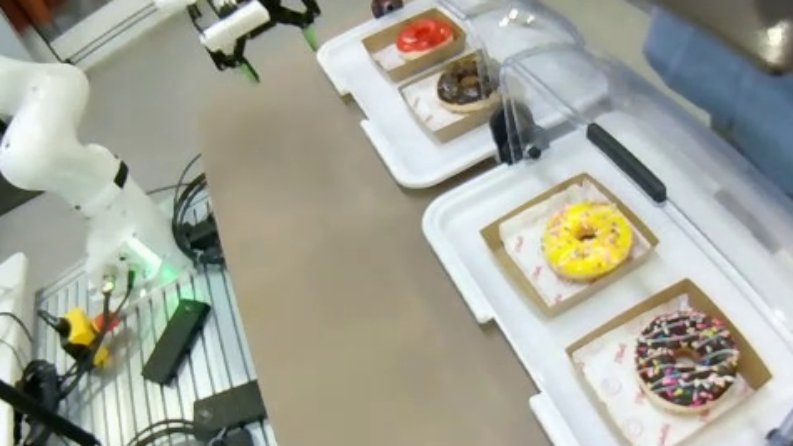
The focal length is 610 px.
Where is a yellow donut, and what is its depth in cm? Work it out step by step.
Location: (588, 234)
Opposite edges: (549, 264), (622, 216)
Apparent size = √((622 − 549)² + (264 − 216)²) = 87 px
Real size ≈ 9.1 cm
Depth = focal length × real size ÷ apparent size = 610 × 9.1 ÷ 87 = 63.8 cm
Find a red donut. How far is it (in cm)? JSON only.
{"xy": [426, 34], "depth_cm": 90.6}
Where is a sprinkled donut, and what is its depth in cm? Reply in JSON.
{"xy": [685, 351], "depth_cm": 49.6}
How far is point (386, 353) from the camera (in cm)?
62.9
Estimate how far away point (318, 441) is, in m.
0.591
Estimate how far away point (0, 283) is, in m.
1.080
